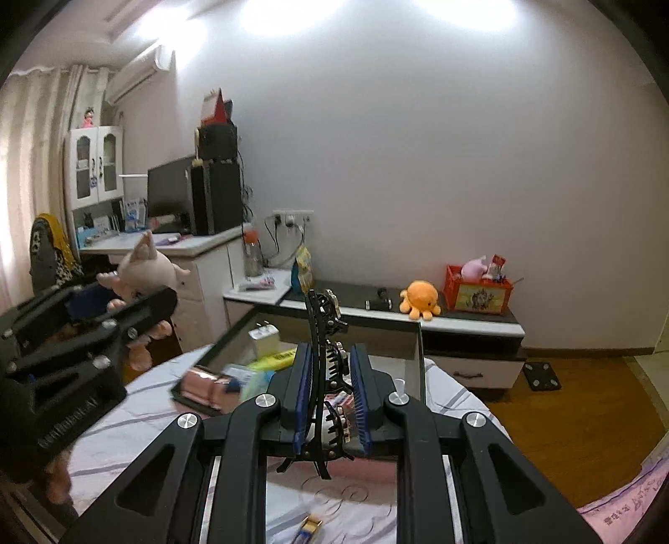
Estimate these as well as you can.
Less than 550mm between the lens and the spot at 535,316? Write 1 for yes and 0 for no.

0

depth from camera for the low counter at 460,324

It's 1000mm away.

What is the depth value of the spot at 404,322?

Looks like 379mm.

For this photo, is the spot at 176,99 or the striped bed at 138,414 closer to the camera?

Pretty sure it's the striped bed at 138,414.

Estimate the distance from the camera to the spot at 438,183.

Approximately 1113mm.

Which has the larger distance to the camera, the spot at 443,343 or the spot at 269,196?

The spot at 269,196, by depth.

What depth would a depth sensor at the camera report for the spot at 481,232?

It's roughly 1140mm from the lens.

